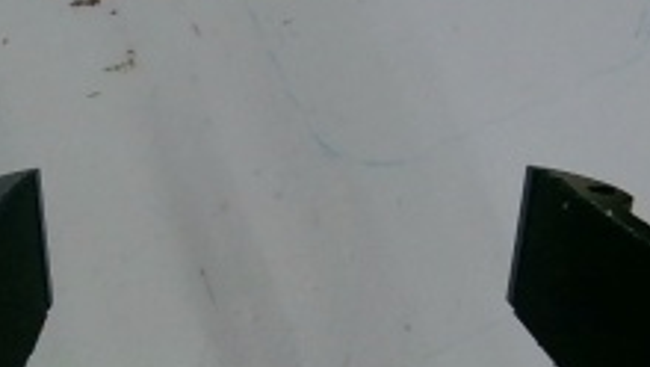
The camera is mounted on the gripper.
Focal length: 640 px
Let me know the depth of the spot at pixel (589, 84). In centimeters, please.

30.1 cm, roughly.

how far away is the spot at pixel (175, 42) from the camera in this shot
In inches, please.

Its depth is about 10.4 in.

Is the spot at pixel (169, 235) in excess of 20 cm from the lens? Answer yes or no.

yes

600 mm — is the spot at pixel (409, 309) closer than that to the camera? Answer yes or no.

yes

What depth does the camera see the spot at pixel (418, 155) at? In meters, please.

0.275 m or so.

